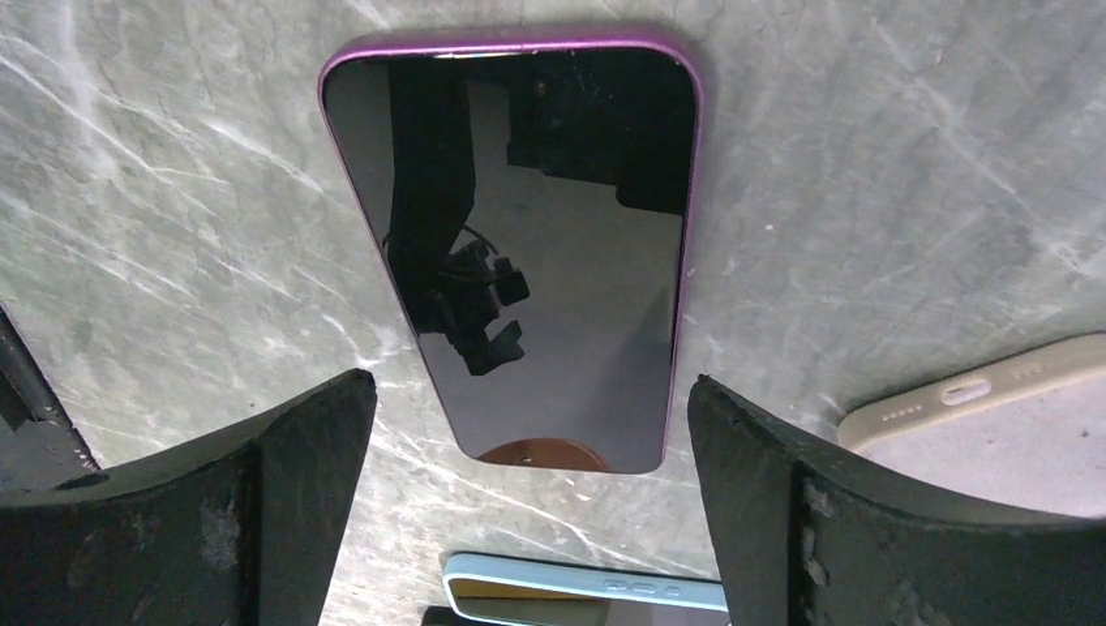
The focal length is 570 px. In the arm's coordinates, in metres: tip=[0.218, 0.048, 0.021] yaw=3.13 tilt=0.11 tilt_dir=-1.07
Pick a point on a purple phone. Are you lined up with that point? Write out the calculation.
Purple phone: pixel (517, 133)
Where the gripper would land: (532, 353)
Gap right in the picture ≈ -0.002 m
Gap up in the picture ≈ 0.067 m
Picture right, in the arm's axes = (cos(yaw), sin(yaw)) = (cos(3.13), sin(3.13)) = (-1.000, 0.012)
Picture up, in the arm's axes = (-sin(yaw), cos(yaw)) = (-0.012, -1.000)
Move = gap right * picture right + gap up * picture up = -0.002 * (-1.000, 0.012) + 0.067 * (-0.012, -1.000) = (0.001, -0.067) m
New position = tip + move = (0.218, 0.048) + (0.001, -0.067) = (0.219, -0.019) m
Length of the move = sqrt(0.001^2 + (-0.067)^2) = 0.067 m
Lined up (within 0.02 m)? 0.067 >= 0.02, so no
